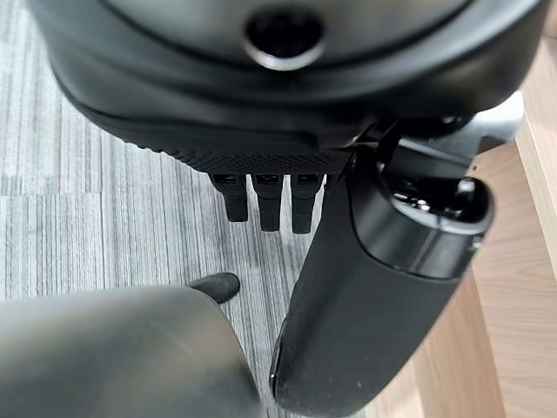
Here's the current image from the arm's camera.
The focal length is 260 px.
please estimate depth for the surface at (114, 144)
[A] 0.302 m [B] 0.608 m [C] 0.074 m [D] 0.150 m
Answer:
[B]
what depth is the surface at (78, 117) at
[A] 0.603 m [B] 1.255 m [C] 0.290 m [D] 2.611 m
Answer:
[A]
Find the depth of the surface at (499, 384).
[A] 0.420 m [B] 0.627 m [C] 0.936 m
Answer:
[B]
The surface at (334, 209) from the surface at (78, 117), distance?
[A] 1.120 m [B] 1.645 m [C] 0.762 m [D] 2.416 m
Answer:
[C]
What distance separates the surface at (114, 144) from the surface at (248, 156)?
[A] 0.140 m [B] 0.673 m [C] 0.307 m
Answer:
[B]
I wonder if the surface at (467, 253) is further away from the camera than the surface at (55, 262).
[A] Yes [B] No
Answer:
[B]
